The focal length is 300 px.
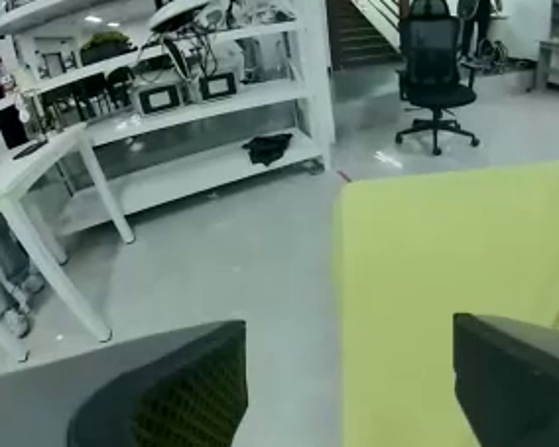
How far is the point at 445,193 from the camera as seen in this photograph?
0.516 metres

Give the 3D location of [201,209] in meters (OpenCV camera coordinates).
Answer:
(-0.518, -0.086, 2.014)

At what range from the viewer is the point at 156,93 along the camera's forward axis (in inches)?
67.28

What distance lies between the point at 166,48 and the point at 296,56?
0.990 metres

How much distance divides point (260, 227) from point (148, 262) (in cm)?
65.9

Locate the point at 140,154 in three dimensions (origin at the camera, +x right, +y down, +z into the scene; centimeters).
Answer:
(-112.1, -51.7, 231.8)

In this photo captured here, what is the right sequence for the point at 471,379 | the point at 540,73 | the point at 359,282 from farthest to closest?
the point at 540,73 > the point at 359,282 > the point at 471,379

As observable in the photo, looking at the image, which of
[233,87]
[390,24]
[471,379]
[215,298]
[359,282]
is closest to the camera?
[471,379]

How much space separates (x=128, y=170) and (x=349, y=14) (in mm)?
4927

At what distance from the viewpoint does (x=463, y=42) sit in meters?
3.251

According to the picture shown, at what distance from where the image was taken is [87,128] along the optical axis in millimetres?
1831

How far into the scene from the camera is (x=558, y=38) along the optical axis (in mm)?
2339

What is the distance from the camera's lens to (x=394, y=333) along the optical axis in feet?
1.086

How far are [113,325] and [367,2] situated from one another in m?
6.386

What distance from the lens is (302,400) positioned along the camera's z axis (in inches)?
36.54

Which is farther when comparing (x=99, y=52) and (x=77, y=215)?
(x=77, y=215)

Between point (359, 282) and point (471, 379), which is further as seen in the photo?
point (359, 282)

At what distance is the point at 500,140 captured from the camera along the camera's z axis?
76.10 inches

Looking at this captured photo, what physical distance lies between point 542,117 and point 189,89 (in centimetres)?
326.9

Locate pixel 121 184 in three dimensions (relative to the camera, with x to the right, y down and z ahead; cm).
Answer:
(-120.4, -26.7, 220.0)

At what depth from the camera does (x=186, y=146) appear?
2.361 metres

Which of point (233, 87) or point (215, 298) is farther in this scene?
point (233, 87)

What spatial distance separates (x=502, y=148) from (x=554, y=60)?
261.2 cm
